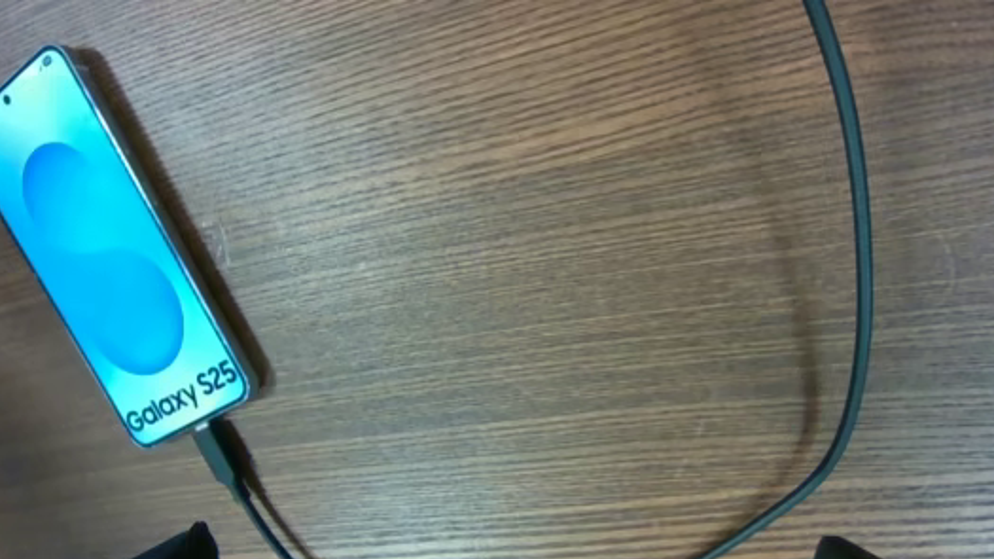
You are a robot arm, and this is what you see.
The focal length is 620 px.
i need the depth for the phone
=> The camera is 23.0 centimeters from the phone.
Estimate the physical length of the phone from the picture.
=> My estimate is 14.5 centimeters.
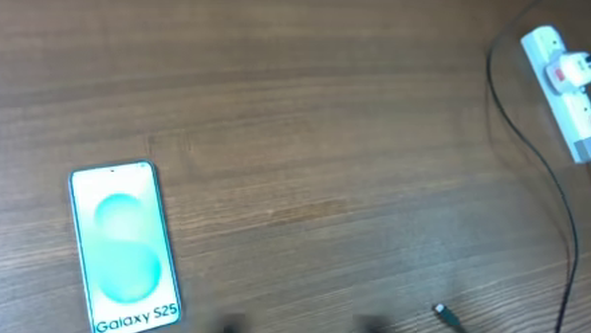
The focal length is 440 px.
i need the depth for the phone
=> The camera is 37.3 centimeters from the phone.
